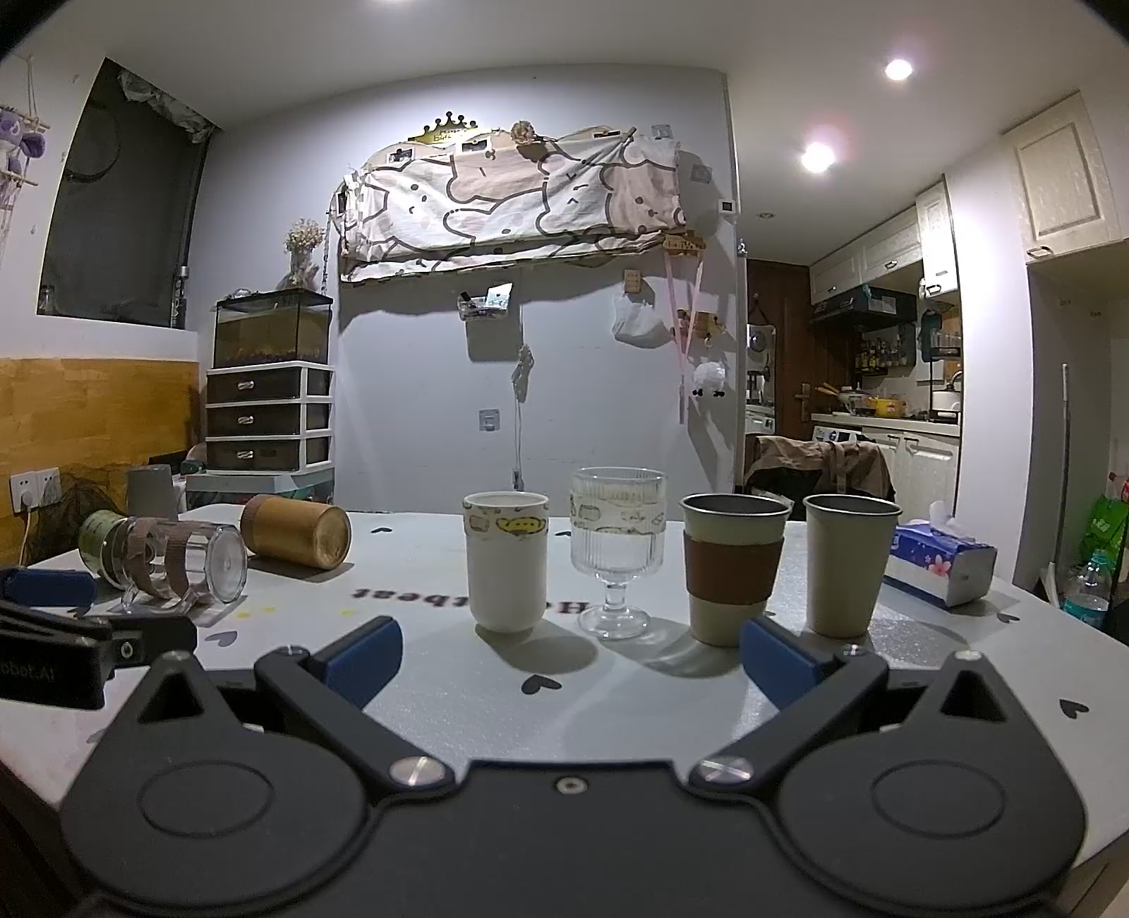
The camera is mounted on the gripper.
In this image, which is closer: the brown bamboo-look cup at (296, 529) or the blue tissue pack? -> blue tissue pack
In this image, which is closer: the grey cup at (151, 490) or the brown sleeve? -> brown sleeve
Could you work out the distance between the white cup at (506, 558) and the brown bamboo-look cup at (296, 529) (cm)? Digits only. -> 26.7
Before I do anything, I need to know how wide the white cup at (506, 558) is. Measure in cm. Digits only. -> 6.0
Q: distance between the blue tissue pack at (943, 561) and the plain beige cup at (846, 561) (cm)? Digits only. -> 14.3
